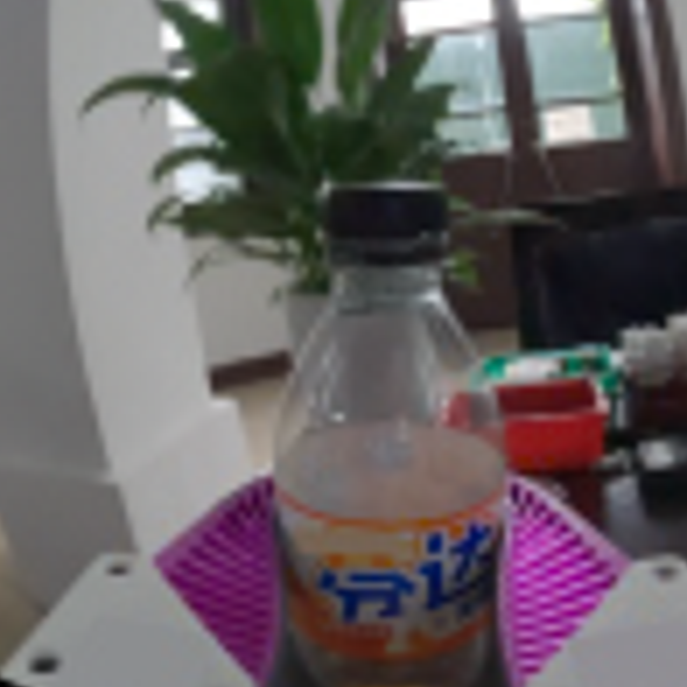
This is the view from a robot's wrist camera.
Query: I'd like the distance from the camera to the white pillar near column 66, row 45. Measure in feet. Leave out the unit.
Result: 4
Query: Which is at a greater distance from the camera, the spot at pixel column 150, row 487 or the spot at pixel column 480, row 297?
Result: spot at pixel column 480, row 297
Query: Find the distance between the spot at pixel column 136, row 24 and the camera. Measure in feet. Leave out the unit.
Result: 4
